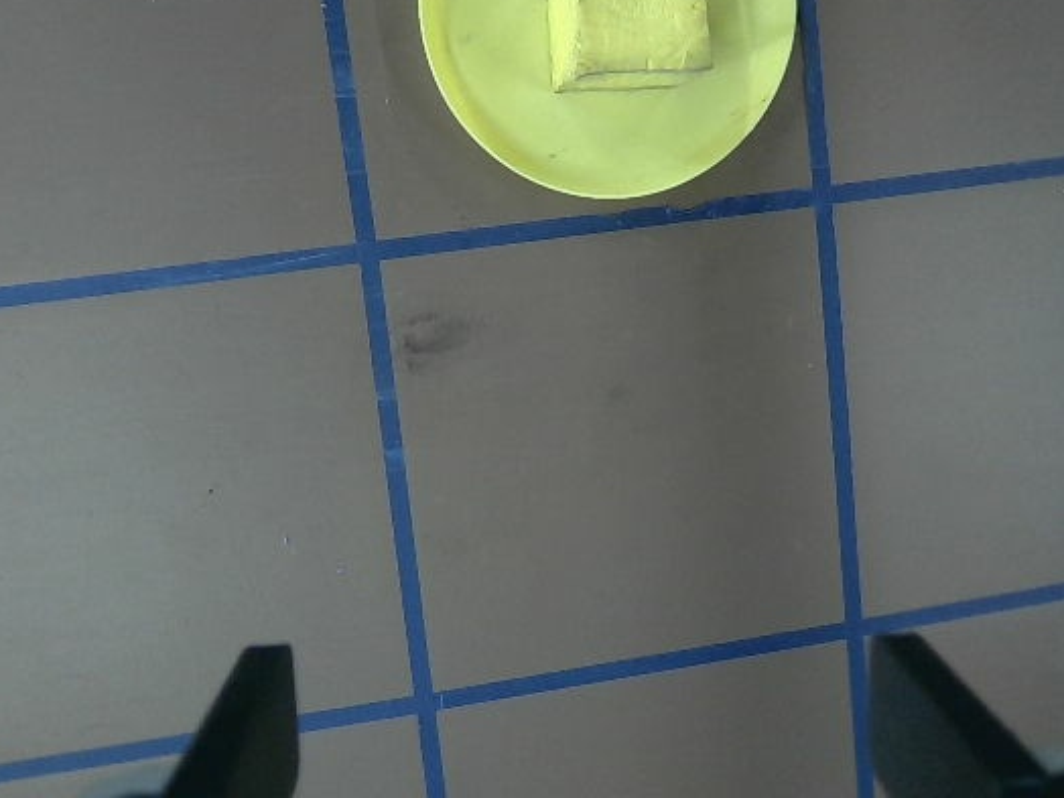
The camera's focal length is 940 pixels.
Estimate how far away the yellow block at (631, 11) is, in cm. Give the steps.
Physical span ≈ 7.4 cm
Endpoints: (546, 15), (704, 8)
Apparent span = √((704 − 546)² + (15 − 8)²) = 158 px
Distance from the camera = focal length × physical span ÷ apparent span = 940 × 7.4 ÷ 158 = 44.0 cm
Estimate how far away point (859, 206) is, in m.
0.49
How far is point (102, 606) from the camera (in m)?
0.47
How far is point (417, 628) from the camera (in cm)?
48.9
